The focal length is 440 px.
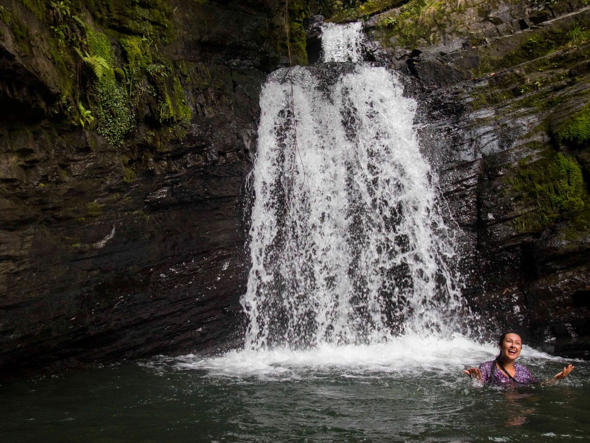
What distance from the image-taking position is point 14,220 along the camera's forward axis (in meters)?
6.78

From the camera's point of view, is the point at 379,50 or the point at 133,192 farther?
the point at 379,50

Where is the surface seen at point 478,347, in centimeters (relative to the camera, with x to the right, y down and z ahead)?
(320, 220, 754)

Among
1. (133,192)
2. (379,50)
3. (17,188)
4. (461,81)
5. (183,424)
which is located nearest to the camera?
(183,424)

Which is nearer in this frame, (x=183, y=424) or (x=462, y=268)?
(x=183, y=424)

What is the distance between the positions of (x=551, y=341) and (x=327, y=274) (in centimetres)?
408

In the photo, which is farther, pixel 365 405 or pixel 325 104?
pixel 325 104

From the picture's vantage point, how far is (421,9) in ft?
43.7

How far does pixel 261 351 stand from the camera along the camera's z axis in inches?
331

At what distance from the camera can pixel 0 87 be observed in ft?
20.1

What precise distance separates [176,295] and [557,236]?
277 inches

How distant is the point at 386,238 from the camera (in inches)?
350

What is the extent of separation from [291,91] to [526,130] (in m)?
5.26

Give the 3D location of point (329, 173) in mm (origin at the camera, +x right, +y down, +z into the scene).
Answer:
(778, -1075, 9723)

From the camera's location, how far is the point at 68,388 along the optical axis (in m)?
6.25

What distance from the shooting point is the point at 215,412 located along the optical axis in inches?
190

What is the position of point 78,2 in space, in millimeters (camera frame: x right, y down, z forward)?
(-3988, -4034, 8210)

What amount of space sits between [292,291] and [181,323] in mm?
2201

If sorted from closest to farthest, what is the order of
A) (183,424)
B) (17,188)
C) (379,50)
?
(183,424)
(17,188)
(379,50)

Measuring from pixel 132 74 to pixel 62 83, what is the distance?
167cm

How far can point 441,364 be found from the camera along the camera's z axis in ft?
21.5

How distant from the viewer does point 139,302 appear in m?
7.97

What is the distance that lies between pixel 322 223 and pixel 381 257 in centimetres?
143
